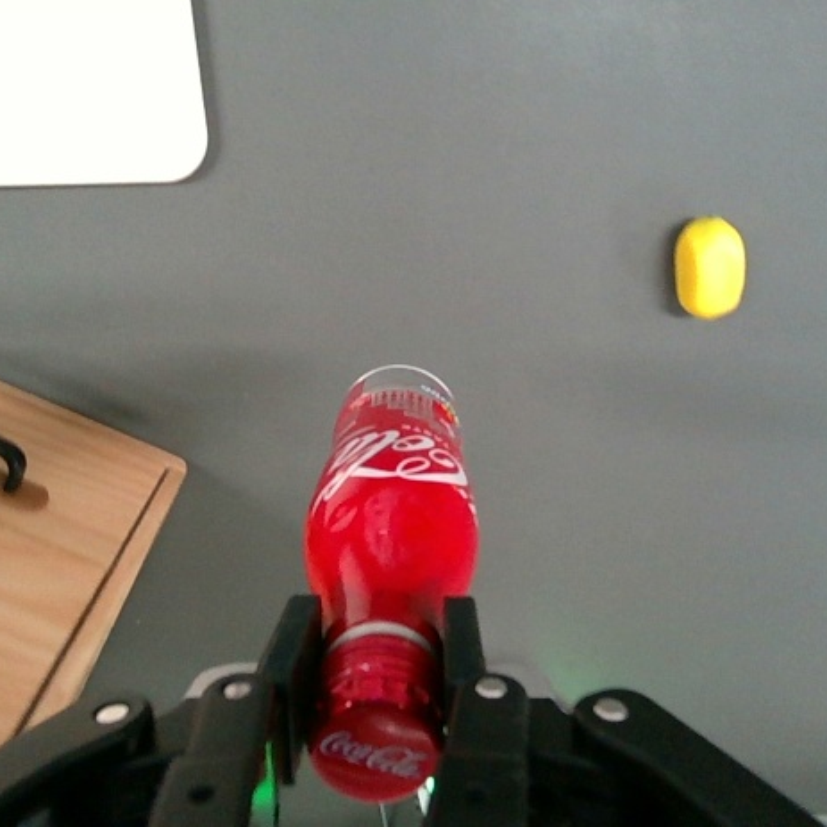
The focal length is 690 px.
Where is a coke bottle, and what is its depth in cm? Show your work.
Pixel: (390, 513)
Edges: (309, 584), (470, 584)
Span in pixels = 470 − 309 = 161 px
Actual span ≈ 4.2 cm
Depth = focal length × actual span ÷ span in pixels = 690 × 4.2 ÷ 161 = 18.0 cm
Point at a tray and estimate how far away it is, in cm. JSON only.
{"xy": [33, 75], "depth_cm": 48.2}
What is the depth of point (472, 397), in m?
0.612
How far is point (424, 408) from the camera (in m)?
0.251
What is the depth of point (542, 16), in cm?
49.3
